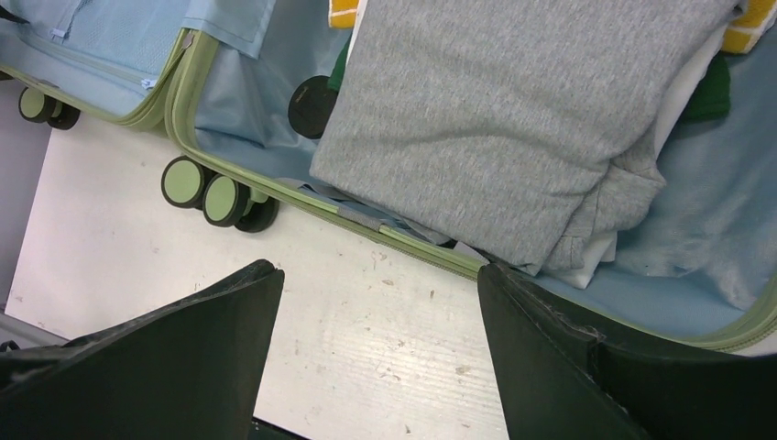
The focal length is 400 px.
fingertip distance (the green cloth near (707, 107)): 10.5 in
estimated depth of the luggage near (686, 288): 9.4 in
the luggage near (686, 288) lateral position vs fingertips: right by 7.3 in
